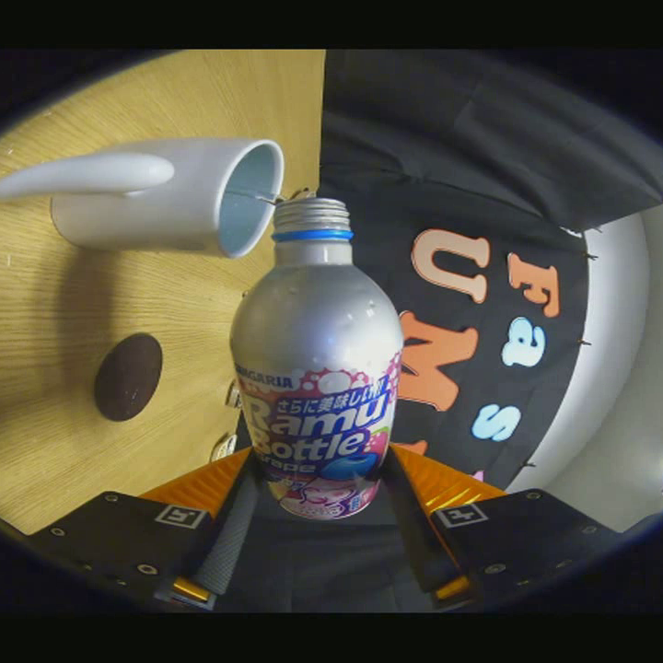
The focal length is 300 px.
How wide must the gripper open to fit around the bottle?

5.6 cm.

